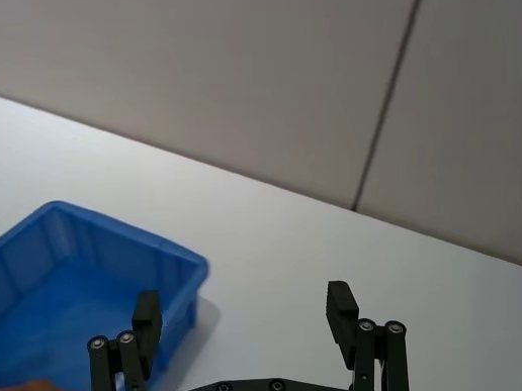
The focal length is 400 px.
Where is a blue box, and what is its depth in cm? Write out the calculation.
Position in the image: (12, 318)
Endpoints: (56, 202), (60, 386)
Size in the image = sqrt((60 - 56)**2 + (386 - 202)**2) = 184 px
True size ~ 16.4 cm
Distance from the camera = focal length * true size / size in the image = 400 * 16.4 / 184 = 35.7 cm
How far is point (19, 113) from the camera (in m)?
0.664
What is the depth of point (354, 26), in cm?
40.5
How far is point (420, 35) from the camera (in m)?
0.382
